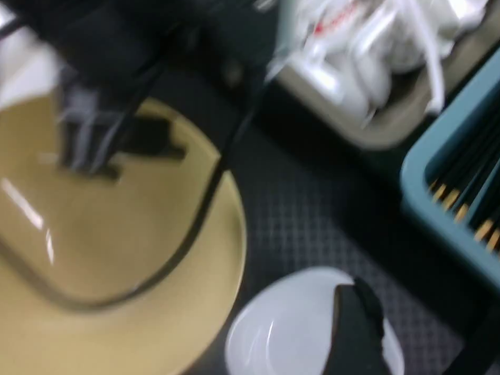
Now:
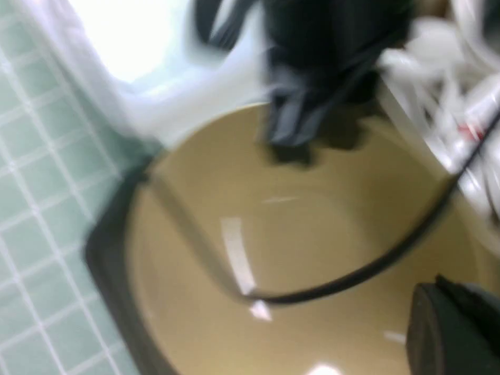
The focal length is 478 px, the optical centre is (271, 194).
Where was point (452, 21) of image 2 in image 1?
out of view
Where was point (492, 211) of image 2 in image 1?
[370, 102]
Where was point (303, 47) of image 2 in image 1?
moved
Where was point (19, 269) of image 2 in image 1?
out of view
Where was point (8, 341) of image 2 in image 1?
out of view
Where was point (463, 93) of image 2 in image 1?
out of view
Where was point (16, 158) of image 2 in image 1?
out of view
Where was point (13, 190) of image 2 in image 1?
out of view
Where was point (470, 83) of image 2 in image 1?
out of view
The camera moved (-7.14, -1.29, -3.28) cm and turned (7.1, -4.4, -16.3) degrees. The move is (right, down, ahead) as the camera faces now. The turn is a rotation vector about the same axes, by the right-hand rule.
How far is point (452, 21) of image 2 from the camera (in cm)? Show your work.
Same point in image 1: out of view, so can't triangulate
Depth by eye ≈ 43.1 cm
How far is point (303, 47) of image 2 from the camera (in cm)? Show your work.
Same point in image 1: it moved, so can't triangulate
Depth by eye ≈ 20.2 cm
